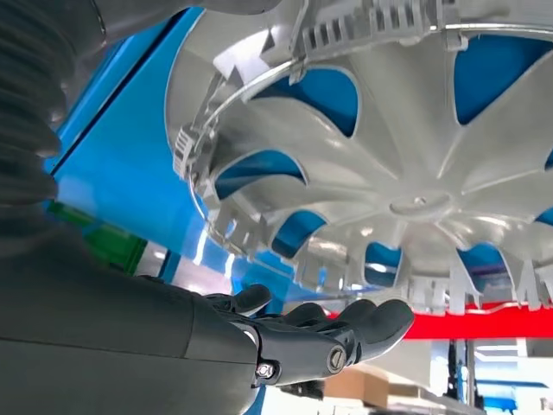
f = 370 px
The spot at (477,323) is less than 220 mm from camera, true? No.
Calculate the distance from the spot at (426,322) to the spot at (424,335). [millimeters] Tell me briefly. Straight line: 18 mm.
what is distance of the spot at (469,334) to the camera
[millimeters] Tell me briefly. About 432 mm from the camera.
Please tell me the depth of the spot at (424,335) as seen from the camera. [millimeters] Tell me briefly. Around 480 mm.
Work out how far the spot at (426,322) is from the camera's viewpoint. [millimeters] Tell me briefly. About 482 mm.
